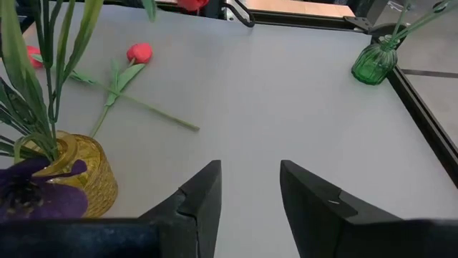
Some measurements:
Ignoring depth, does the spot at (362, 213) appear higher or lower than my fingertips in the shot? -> lower
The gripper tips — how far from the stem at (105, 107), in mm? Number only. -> 308
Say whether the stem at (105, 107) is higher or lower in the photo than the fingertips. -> higher
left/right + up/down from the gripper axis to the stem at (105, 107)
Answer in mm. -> 196 left / 33 down
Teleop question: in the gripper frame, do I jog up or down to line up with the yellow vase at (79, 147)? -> down
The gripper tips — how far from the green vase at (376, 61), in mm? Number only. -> 432
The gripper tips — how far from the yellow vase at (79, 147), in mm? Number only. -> 181
